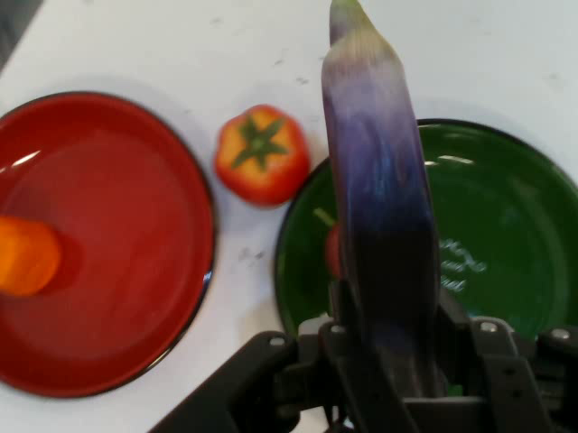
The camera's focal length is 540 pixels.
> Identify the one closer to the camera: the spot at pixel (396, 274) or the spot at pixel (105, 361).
the spot at pixel (396, 274)
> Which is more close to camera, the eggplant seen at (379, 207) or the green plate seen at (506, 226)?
the eggplant
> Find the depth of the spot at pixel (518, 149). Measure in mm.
roughly 375 mm
